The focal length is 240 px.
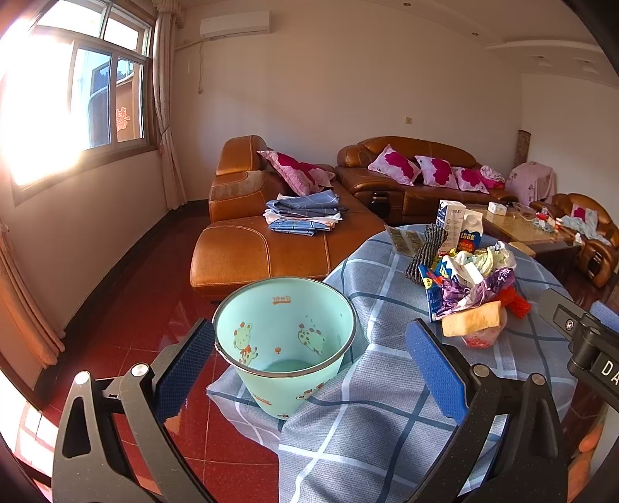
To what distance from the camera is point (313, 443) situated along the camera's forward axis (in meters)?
0.252

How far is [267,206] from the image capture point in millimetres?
1318

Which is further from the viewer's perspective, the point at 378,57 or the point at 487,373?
the point at 378,57

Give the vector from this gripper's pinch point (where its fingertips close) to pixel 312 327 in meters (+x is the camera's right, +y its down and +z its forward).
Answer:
(0.006, 0.117, 0.349)

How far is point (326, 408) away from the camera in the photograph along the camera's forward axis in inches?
11.67

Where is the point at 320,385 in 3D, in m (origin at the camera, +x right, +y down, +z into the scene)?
(0.015, 0.191, 0.313)

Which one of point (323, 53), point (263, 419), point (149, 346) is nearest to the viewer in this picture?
point (263, 419)

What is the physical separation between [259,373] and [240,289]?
0.179m

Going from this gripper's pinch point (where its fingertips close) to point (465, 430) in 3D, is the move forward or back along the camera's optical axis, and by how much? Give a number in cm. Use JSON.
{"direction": "back", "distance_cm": 9.0}

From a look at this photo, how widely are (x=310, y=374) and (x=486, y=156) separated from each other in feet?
13.438

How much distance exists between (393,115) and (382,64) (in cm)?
71.6

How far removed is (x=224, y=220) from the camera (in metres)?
1.296

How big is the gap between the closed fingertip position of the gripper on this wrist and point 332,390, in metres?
0.223

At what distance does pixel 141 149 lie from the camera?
1695mm

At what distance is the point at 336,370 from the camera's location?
0.309 meters

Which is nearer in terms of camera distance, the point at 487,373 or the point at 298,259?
the point at 487,373

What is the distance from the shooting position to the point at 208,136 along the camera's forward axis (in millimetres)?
2329

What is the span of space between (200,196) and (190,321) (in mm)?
1978

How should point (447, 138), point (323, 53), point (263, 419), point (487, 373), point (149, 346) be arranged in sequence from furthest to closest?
point (447, 138) > point (323, 53) > point (149, 346) > point (263, 419) > point (487, 373)

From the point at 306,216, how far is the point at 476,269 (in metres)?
0.911

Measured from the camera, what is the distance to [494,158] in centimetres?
278.1

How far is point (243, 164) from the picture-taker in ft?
4.739

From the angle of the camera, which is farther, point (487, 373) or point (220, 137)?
point (220, 137)

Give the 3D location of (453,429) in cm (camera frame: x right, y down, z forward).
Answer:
(18.5, 22.6, 20.3)

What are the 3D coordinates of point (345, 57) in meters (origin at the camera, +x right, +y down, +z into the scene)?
(0.416, -2.326, 2.087)

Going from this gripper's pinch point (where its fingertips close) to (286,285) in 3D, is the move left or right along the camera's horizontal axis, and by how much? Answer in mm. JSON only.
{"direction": "left", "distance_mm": 44}

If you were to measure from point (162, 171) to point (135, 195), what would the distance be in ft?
1.938
